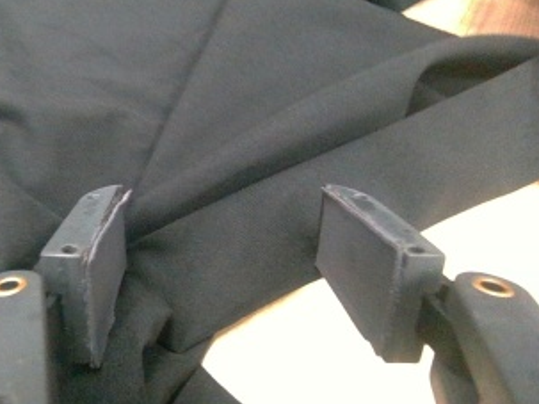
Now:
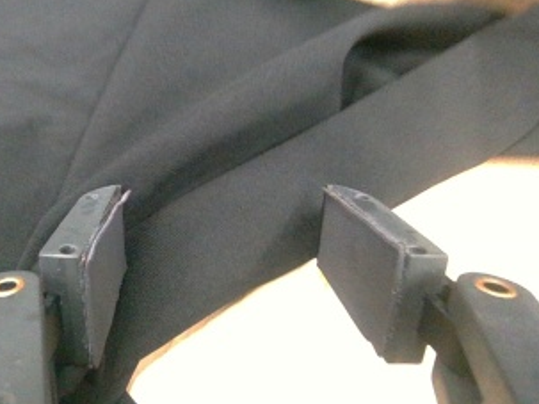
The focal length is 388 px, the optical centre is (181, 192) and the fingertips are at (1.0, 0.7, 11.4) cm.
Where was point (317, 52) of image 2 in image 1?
[393, 70]
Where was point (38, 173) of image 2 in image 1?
[119, 161]
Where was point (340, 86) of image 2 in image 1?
[408, 105]
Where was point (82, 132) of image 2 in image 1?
[160, 128]
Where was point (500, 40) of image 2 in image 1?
out of view
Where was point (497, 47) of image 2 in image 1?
out of view
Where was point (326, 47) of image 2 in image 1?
[401, 67]
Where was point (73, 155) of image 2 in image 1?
[153, 148]
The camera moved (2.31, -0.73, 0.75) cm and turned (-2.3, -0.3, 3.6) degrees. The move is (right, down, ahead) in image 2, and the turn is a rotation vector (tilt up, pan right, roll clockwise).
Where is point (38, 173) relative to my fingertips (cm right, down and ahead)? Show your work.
Match in image 1: (119, 161)
Lens distortion: small
Corrected for the turn = (119, 161) rotated by (2.3, 0.3, -3.6) degrees = (119, 149)
Disparity in x = 119 - 38 = 81 px
Pixels from centre = 119 - 181 = -62 px
Depth = (focal length * move right - pixels from centre * move ahead) / disparity = (388 * 2.31 - (-62) * 0.75) / 81 = (896.28 - (-46.5)) / 81 = 942.78 / 81 = 11.6 cm
Right of the camera = (x - centre x) * depth / focal length = (38 - 181) * 11.6 / 388 = -4.3 cm
Down from the camera = (y - centre y) * depth / focal length = (173 - 192) * 11.6 / 388 = -0.6 cm
Offset = (right, down, depth) - fingertips = (-4.3, -0.6, 11.6) - (1.0, 0.7, 11.4) = (-5.3, -1.3, 0.2) cm
Would the fingertips close on that exact spot? no
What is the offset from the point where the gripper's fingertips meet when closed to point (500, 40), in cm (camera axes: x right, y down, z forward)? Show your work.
Match in image 1: out of view, so can't triangulate
Depth by eye: about 12.4 cm
Right of the camera = (x - centre x) * depth / focal length = (500 - 181) * 12.4 / 388 = 10.2 cm
Down from the camera = (y - centre y) * depth / focal length = (40 - 192) * 12.4 / 388 = -4.9 cm
Offset = (right, down, depth) - fingertips = (10.2, -4.9, 12.4) - (1.0, 0.7, 11.4) = (9.2, -5.6, 1.0) cm
Would the fingertips close on that exact spot? no
